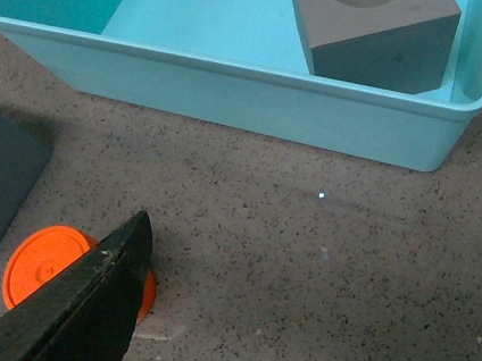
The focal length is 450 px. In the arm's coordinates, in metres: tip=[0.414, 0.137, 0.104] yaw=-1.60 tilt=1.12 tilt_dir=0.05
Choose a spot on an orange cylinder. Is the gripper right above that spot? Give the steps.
Orange cylinder: pixel (47, 267)
Going straight down, the gripper lands at: (355, 346)
Offset right in the picture ≈ -0.145 m
Offset up in the picture ≈ 0.025 m
Picture right, in the arm's axes = (cos(yaw), sin(yaw)) = (cos(-1.60), sin(-1.60)) = (-0.029, -1.000)
Picture up, in the arm's axes = (-sin(yaw), cos(yaw)) = (1.000, -0.029)
Move = offset right × picture right + offset up × picture up = -0.145 × (-0.029, -1.000) + 0.025 × (1.000, -0.029) = (0.029, 0.144) m
Goal = tip + move = (0.414, 0.137) + (0.029, 0.144) = (0.443, 0.281) m
Length of the move = √(0.029² + 0.144²) = 0.147 m
Lined up (within 0.02 m)? 0.147 ≥ 0.02, so no
